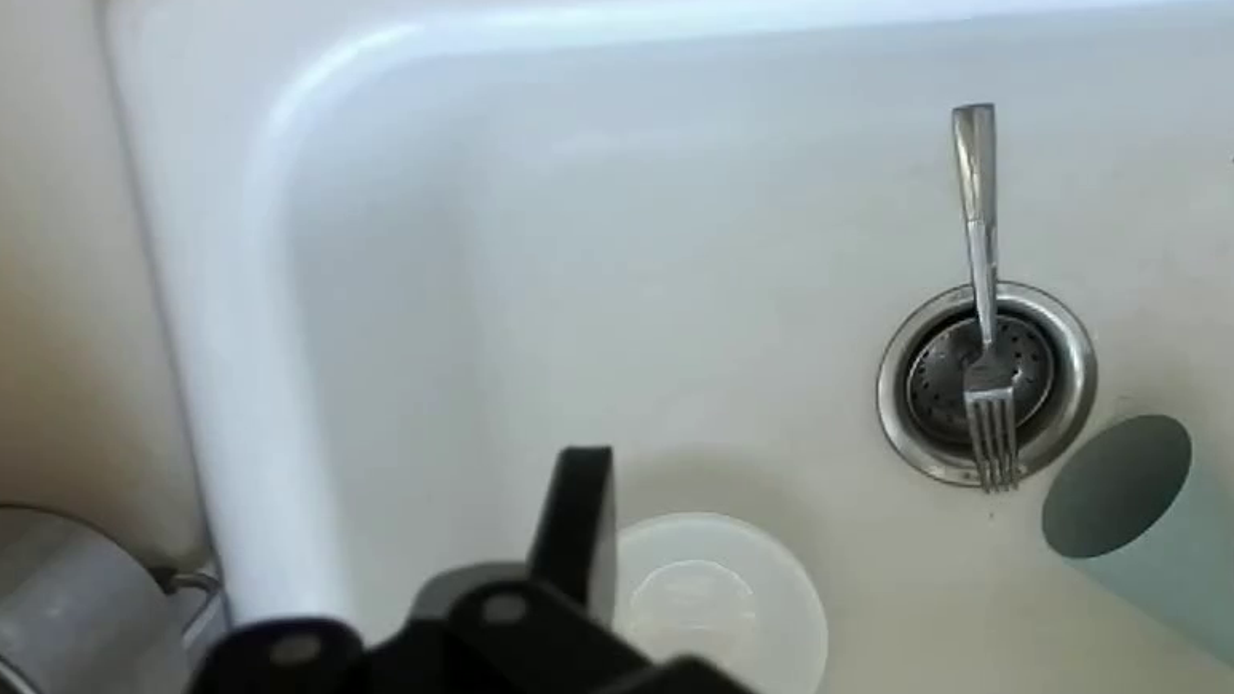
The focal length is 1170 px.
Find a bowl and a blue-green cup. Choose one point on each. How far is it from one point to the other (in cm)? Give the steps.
Bowl: at (727, 616), depth: about 61.0 cm
Blue-green cup: at (1185, 589), depth: about 54.7 cm
Difference in the image plane: about 21.4 cm
Depth difference = 61.0 - 54.7 = 6.3 cm
Straight-line distance = sqrt(difference in the image plane^2 + depth difference^2) = sqrt(21.4^2 + 6.3^2) = 22.3 cm
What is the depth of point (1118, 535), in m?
0.551
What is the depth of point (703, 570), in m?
0.606
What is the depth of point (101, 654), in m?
0.344
